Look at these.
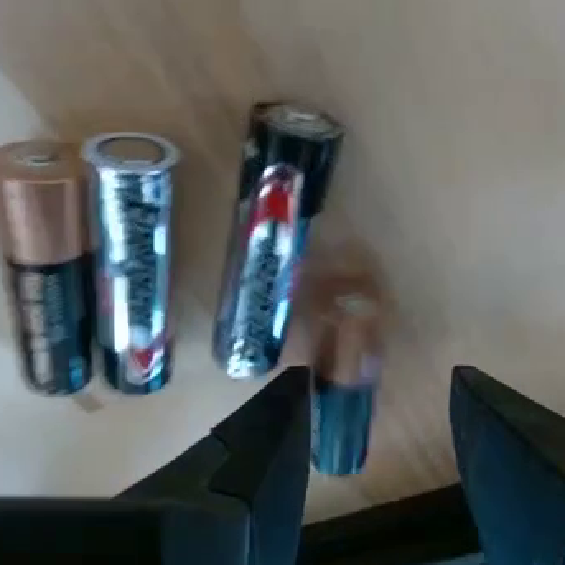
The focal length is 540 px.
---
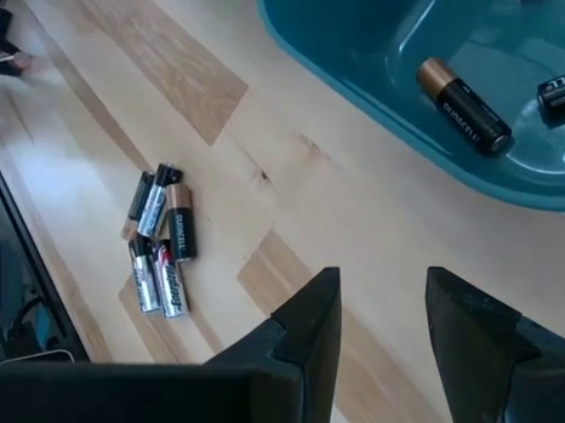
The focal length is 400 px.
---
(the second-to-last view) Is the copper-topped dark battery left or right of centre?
Left.
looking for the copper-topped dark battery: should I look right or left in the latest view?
Right.
